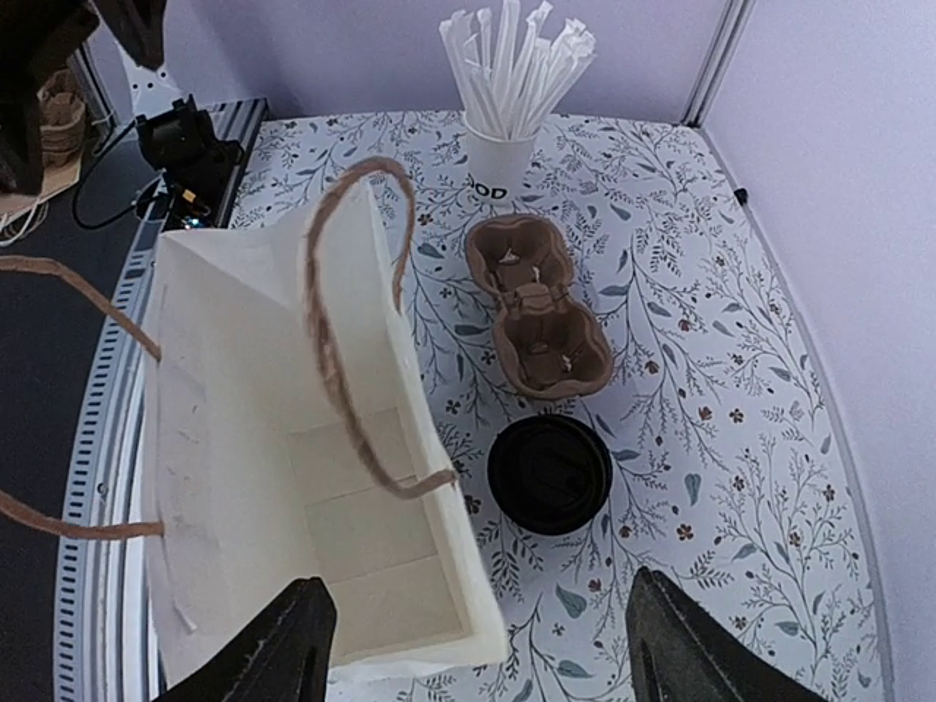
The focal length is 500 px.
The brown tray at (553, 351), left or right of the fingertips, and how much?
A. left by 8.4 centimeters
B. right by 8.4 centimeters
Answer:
B.
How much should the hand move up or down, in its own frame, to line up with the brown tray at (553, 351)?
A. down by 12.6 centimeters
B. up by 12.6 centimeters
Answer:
A.
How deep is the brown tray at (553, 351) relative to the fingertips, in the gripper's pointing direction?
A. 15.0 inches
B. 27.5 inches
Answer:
A.
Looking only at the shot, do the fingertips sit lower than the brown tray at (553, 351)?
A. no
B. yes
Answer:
B.
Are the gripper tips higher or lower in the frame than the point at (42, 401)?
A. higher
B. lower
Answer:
B.
